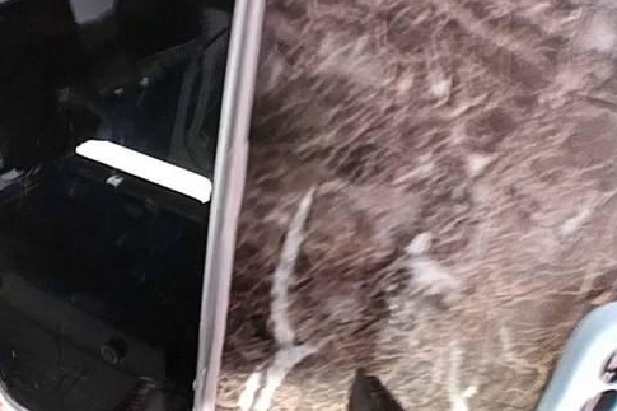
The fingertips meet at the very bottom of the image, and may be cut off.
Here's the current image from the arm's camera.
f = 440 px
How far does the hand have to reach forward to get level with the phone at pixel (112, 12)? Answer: About 0.033 m
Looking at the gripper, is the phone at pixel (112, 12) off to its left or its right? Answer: Left
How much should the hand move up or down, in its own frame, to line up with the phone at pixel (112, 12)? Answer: Up: 0.082 m
